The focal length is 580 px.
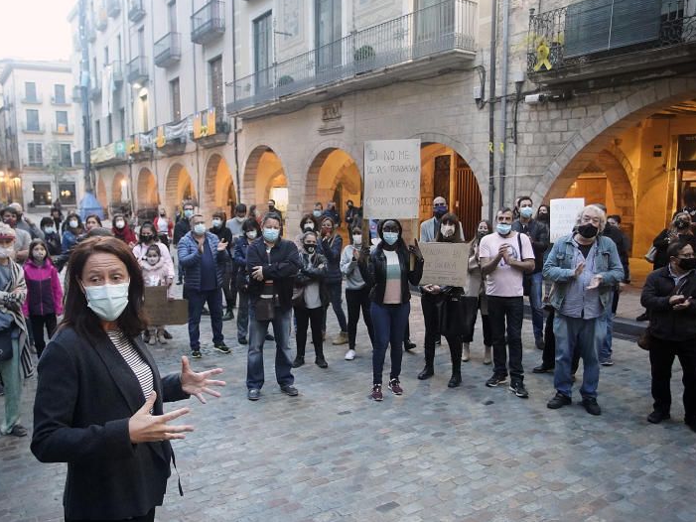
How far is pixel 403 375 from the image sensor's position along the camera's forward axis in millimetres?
6987

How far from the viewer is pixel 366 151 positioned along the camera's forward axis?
754cm

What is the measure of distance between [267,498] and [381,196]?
4358 millimetres

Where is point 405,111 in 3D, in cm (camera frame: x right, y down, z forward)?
(136, -359, 1425)

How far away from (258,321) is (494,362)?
2.68 m

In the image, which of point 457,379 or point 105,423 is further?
point 457,379

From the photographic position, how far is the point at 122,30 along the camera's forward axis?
104 feet

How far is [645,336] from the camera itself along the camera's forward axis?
221 inches

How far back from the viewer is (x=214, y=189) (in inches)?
970

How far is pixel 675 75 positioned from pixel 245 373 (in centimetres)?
818

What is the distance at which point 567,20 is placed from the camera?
10578 millimetres

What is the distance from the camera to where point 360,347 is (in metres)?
8.40

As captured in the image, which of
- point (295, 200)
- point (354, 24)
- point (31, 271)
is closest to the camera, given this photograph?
point (31, 271)

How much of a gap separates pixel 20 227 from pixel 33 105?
2056 inches

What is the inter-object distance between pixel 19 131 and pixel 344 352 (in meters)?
55.7

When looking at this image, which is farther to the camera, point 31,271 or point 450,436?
point 31,271

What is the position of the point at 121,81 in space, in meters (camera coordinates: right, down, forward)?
(-12.72, -10.03, 32.33)

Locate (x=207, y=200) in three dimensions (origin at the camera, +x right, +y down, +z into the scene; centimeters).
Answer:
(-595, -251, 2425)

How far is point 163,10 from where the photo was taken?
87.8 ft

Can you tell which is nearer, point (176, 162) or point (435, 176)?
point (435, 176)

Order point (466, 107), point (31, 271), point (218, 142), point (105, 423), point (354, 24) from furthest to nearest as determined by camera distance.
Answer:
point (218, 142)
point (354, 24)
point (466, 107)
point (31, 271)
point (105, 423)

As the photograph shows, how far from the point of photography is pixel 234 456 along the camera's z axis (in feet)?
15.6

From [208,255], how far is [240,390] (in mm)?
2356
